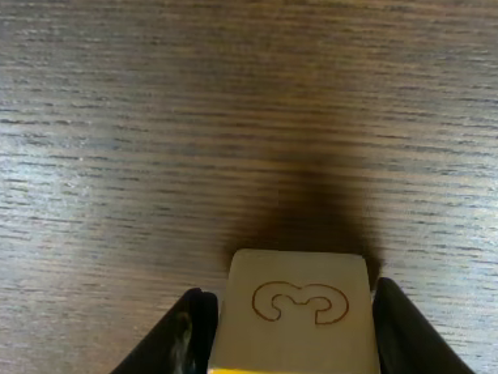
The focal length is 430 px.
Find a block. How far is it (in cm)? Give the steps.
Pixel: (294, 347)
Edges: (218, 322), (371, 322)
Apparent size = 371 - 218 = 153 px
True size ≈ 2.8 cm
Distance = focal length · true size / apparent size = 430 · 2.8 / 153 = 7.9 cm
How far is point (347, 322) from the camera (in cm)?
7.8
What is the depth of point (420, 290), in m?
0.10
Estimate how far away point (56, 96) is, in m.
0.08
